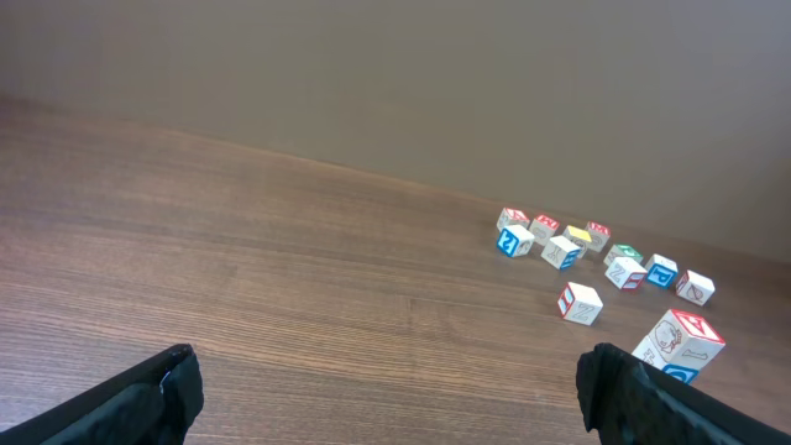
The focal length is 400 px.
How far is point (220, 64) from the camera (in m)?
0.540
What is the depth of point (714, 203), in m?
0.684
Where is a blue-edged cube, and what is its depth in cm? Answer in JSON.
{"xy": [514, 241], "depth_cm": 50.2}
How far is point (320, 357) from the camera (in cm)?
30.4
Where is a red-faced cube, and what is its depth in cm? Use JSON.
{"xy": [600, 233], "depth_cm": 57.5}
